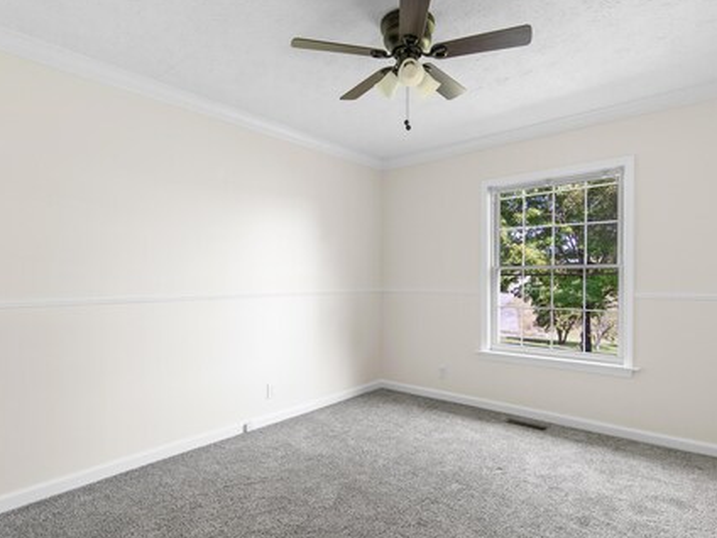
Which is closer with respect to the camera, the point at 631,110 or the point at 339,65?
the point at 339,65

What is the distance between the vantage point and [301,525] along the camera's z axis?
229 cm

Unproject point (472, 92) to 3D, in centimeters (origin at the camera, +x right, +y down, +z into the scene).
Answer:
(83, -126, 329)

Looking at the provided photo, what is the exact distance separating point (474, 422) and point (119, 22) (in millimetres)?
3745

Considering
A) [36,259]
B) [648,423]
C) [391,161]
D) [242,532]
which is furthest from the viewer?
[391,161]

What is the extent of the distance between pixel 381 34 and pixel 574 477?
2.90 metres

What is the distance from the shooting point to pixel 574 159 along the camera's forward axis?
149 inches

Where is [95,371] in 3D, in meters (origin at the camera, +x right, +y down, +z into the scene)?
(-1.65, 0.65, 2.89)

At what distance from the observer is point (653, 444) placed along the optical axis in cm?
331

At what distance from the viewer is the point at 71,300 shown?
2.78 m

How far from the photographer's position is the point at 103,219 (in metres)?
2.95

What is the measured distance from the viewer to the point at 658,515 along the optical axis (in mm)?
2332

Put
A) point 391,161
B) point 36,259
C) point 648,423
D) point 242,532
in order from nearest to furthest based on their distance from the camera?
1. point 242,532
2. point 36,259
3. point 648,423
4. point 391,161

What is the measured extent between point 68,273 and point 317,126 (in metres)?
2.26

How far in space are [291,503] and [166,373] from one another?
4.42 ft

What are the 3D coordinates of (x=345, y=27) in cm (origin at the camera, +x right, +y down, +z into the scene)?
(-6, -131, 252)

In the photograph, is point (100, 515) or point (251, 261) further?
point (251, 261)

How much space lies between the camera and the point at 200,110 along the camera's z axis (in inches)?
136

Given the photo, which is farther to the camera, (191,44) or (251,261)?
(251,261)

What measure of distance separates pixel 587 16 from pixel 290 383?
342cm

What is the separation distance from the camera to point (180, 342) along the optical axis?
10.9ft

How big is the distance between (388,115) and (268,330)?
2.07 metres

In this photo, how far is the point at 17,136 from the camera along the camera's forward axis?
260 cm
